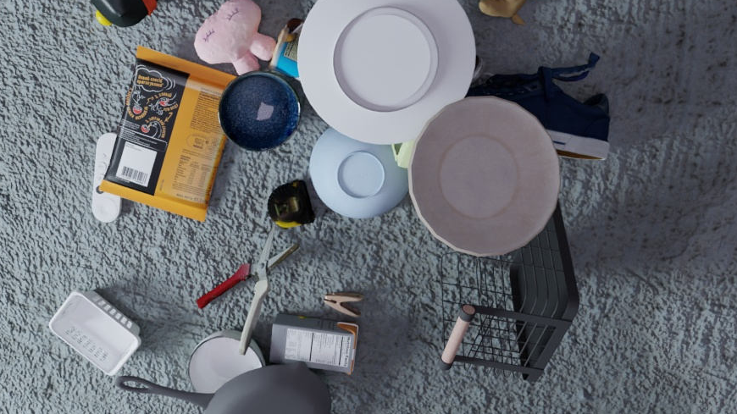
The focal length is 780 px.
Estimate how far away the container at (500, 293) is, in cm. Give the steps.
Edge pixels: (557, 204), (444, 368)
Actual span across the view: about 25.8 cm
Apparent span = sqrt((557 - 444)^2 + (368 - 204)^2) = 199 px
Depth = focal length * actual span / apparent span = 780 * 25.8 / 199 = 101.1 cm
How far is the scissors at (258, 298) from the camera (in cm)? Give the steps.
Edge pixels: (299, 224), (240, 339)
Actual span across the view: about 18.8 cm
Apparent span = sqrt((299 - 240)^2 + (339 - 224)^2) = 129 px
Depth = focal length * actual span / apparent span = 780 * 18.8 / 129 = 113.7 cm
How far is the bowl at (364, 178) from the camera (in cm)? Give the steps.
Edge pixels: (309, 173), (407, 173)
Actual span across the view: about 13.8 cm
Apparent span = 407 - 309 = 98 px
Depth = focal length * actual span / apparent span = 780 * 13.8 / 98 = 109.8 cm
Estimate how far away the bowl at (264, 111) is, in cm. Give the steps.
Edge pixels: (218, 111), (301, 111)
Actual span across the view: about 11.6 cm
Apparent span = 301 - 218 = 83 px
Depth = focal length * actual span / apparent span = 780 * 11.6 / 83 = 109.0 cm
